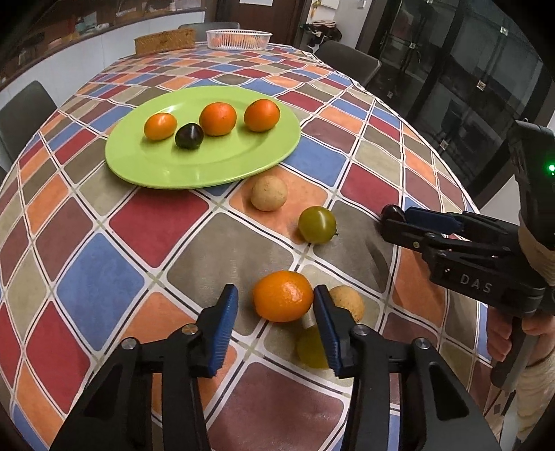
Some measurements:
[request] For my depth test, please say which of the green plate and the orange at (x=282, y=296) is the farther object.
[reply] green plate
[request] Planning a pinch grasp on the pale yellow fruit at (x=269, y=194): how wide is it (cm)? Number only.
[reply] 2.7
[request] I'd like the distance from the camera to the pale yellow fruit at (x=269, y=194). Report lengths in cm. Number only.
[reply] 15.3
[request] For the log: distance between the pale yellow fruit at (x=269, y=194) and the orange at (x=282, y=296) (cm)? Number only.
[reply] 7.6
